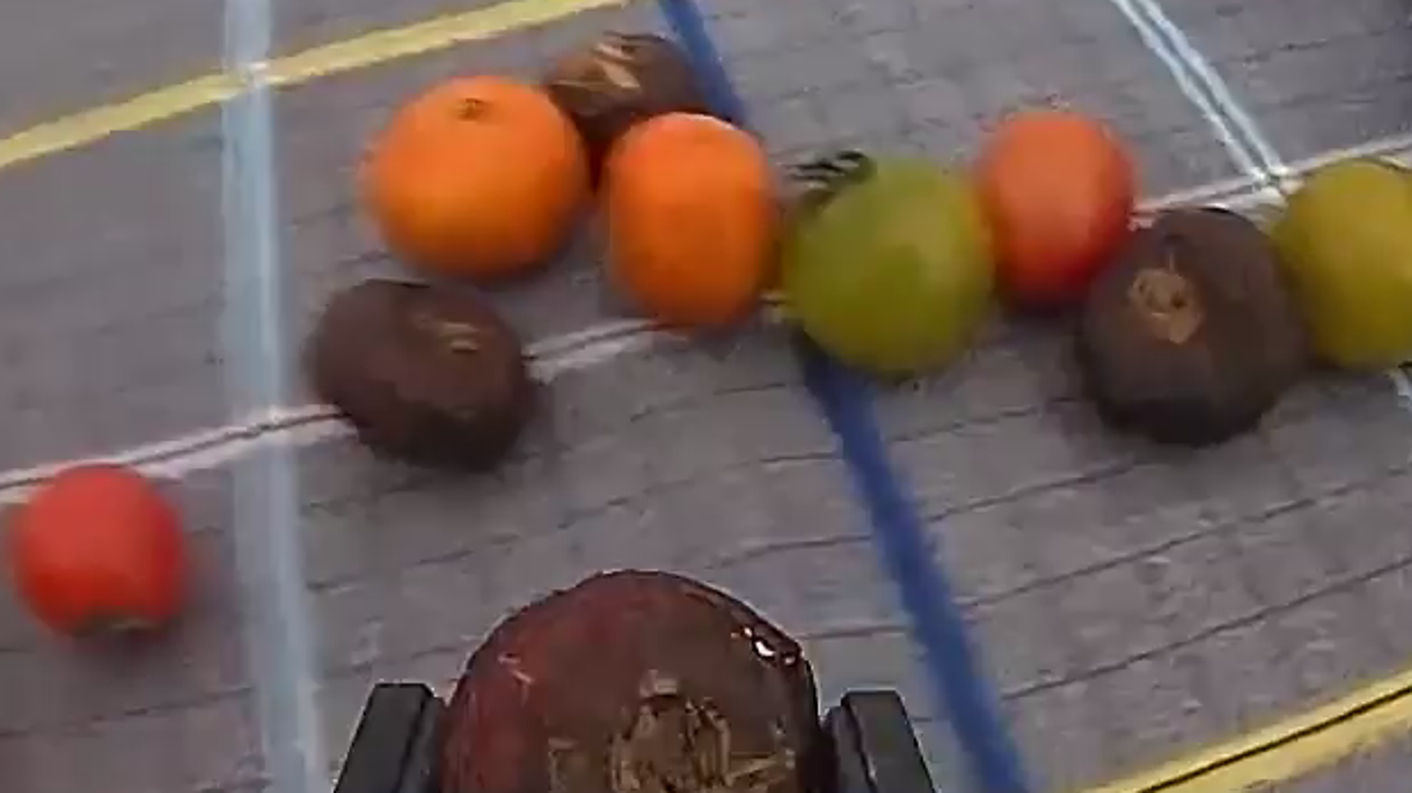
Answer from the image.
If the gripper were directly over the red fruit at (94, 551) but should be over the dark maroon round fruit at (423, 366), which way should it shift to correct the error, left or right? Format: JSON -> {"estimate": "right"}
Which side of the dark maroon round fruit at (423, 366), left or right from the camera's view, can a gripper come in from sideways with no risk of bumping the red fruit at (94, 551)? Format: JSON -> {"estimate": "right"}
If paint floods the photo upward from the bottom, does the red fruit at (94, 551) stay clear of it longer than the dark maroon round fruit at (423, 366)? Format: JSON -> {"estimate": "no"}
